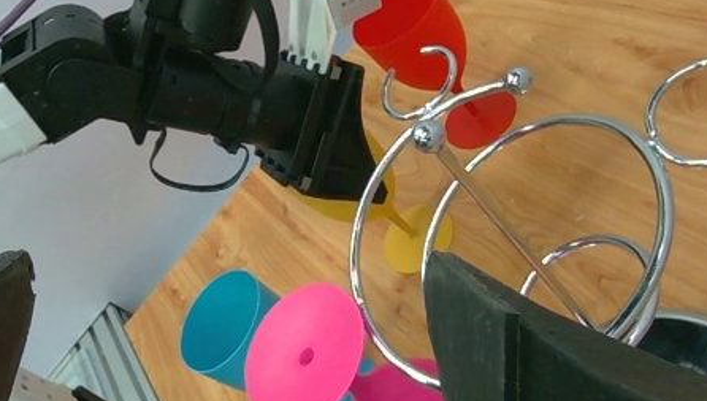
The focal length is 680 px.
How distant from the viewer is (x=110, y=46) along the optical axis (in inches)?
15.62

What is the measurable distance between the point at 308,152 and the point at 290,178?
0.074 ft

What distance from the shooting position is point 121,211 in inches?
34.40

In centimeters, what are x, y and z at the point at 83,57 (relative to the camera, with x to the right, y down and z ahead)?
(-16.1, -8.5, 38.6)

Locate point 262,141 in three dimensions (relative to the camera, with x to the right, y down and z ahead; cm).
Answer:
(-6.6, -4.2, 47.9)

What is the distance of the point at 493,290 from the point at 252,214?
0.732m

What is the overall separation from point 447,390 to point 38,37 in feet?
1.170

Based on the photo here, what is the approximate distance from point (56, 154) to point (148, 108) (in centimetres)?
44.2

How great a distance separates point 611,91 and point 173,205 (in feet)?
1.825

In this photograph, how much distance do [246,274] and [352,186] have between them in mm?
106

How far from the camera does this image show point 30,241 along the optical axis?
0.823 m

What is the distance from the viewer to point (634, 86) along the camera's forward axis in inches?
24.22

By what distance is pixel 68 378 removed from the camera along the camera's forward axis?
2.877ft

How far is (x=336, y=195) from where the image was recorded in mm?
516

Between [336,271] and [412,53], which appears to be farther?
[336,271]

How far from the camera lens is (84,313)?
2.968 ft

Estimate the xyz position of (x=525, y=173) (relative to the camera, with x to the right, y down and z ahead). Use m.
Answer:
(0.149, -0.025, 0.634)

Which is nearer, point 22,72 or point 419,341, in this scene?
point 22,72

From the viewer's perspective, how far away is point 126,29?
420 millimetres

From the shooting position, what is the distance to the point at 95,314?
915 mm

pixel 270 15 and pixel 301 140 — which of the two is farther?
pixel 301 140

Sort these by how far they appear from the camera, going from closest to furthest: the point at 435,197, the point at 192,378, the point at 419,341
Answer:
the point at 419,341, the point at 435,197, the point at 192,378

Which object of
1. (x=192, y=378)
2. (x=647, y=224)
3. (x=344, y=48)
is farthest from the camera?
(x=344, y=48)
